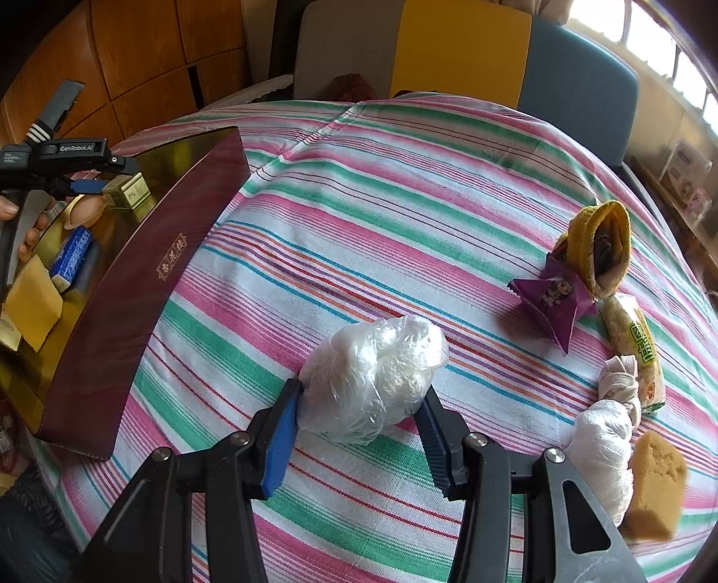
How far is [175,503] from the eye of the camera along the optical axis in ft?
0.158

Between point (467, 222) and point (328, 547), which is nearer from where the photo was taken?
point (328, 547)

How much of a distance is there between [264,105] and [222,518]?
541mm

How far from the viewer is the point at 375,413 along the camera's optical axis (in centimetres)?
9.3

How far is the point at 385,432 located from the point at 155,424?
12.1cm

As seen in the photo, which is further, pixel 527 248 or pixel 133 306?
pixel 527 248

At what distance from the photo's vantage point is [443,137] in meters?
0.274

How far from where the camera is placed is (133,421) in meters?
0.108

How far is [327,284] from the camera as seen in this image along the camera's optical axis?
0.161 meters

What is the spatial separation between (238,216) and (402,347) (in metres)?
0.170

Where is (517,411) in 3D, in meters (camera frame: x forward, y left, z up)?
(0.123, -0.086, -0.052)

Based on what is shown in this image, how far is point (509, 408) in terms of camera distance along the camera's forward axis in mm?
124

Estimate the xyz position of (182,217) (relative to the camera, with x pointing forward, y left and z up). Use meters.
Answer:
(0.150, 0.117, 0.065)

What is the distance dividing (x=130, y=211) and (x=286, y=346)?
27.4 cm

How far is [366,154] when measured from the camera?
0.248 metres

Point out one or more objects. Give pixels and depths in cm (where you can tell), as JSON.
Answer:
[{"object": "yellow sponge", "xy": [655, 484]}, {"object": "purple candy wrapper", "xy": [549, 298], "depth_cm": 13.4}, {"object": "striped tablecloth", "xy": [404, 202], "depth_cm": 20.7}, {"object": "yellow knitted roll", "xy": [597, 242]}, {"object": "snack bar pack", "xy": [633, 345]}]

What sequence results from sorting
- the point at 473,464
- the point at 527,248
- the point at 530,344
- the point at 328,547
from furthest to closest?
the point at 527,248
the point at 530,344
the point at 328,547
the point at 473,464

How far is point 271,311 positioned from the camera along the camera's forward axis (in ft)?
0.492
